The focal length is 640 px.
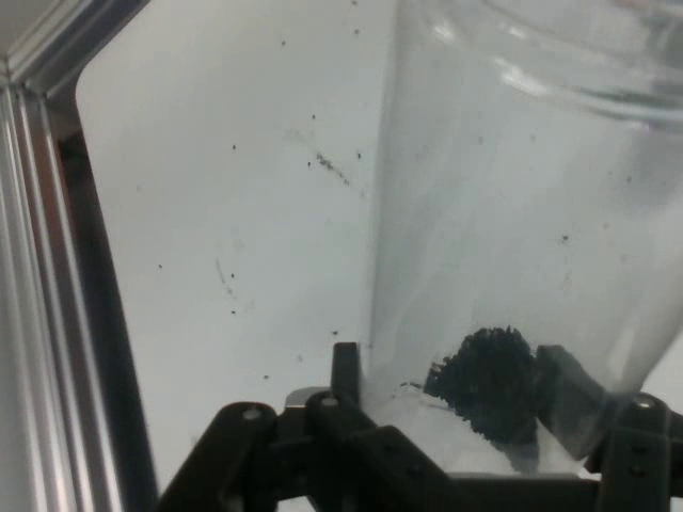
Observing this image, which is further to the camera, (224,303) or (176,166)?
(176,166)

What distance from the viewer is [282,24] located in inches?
20.22

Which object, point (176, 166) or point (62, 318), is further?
point (62, 318)

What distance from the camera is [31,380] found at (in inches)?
24.00

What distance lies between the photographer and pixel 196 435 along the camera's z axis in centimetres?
45.6

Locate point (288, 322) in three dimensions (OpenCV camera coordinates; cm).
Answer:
(-3.6, 4.6, 43.9)

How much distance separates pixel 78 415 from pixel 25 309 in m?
0.13

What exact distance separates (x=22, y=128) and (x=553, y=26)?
2.135 feet

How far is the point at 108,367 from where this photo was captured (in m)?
0.66

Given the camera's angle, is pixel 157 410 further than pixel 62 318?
No

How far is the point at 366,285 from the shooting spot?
41.3cm

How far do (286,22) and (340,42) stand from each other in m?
0.06

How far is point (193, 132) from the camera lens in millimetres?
541

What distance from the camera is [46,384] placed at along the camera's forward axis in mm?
607

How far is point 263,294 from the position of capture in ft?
1.50

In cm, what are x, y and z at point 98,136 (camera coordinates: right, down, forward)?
(-22.8, -11.3, 61.1)

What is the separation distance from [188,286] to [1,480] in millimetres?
268

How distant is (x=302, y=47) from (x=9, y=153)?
442 mm

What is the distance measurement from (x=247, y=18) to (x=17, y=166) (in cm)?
37.0

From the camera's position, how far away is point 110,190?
1.909 feet

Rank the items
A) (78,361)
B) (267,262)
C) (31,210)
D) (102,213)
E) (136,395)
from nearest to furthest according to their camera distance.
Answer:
(267,262)
(136,395)
(102,213)
(78,361)
(31,210)

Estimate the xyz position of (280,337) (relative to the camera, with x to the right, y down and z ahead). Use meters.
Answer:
(-0.042, 0.056, 0.440)

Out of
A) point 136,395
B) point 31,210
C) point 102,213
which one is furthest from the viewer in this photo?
point 31,210
